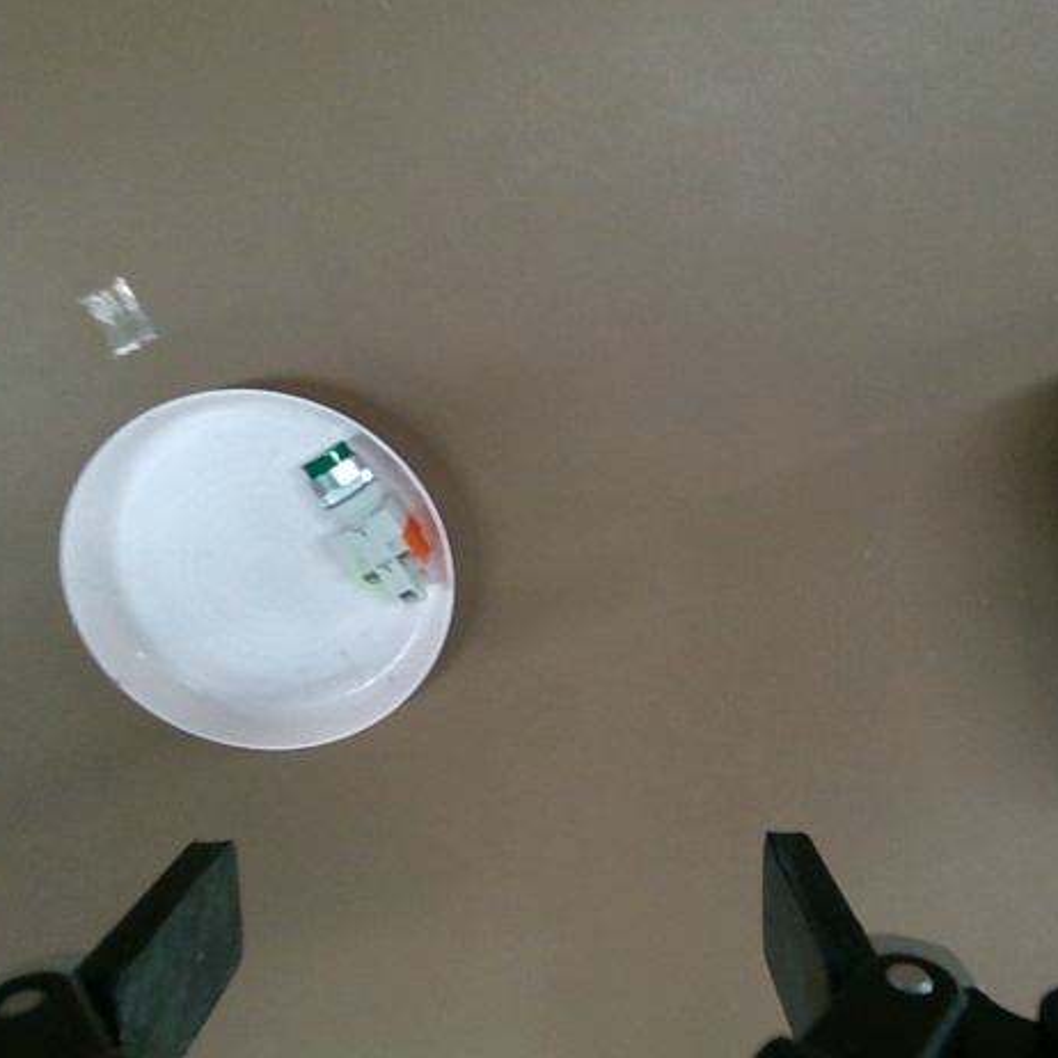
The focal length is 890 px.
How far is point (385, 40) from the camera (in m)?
0.376
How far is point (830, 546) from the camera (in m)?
0.455
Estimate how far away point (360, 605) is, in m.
0.447
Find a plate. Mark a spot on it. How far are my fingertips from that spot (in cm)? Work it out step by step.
Where the fingertips would meet: pixel (507, 854), depth: about 16.4 cm
Plate: pixel (218, 605), depth: about 44.3 cm
Forward = object depth - fingertip depth = 44.3 - 16.4 = 27.9 cm
Right of the fingertips: about -16.2 cm
Down from the fingertips: about -1.9 cm
Straight-line distance = sqrt(forward^2 + right^2 + down^2) = sqrt(27.9^2 + (-16.2)^2 + (-1.9)^2) = 32.3 cm
